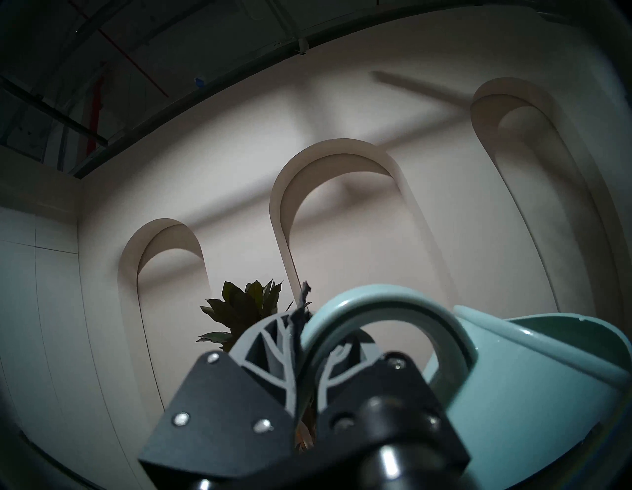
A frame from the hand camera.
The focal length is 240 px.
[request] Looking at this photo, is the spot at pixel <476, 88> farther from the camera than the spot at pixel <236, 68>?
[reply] Nope
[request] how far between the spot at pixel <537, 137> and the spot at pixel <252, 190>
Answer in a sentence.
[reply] The 3D distance between the spot at pixel <537, 137> and the spot at pixel <252, 190> comes to 2.1 m.
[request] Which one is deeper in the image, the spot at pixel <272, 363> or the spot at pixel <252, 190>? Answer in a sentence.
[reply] Comparing the spot at pixel <252, 190> with the spot at pixel <272, 363>, the object at greater depth is the spot at pixel <252, 190>.
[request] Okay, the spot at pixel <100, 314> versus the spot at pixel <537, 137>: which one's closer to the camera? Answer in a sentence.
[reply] Between the spot at pixel <100, 314> and the spot at pixel <537, 137>, the one closer to the camera is the spot at pixel <537, 137>.
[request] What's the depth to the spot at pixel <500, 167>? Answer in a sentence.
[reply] The spot at pixel <500, 167> sits 1.5 m from the camera.
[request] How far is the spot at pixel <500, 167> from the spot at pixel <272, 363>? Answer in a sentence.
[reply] Between the spot at pixel <500, 167> and the spot at pixel <272, 363>, the distance is 2.0 m.
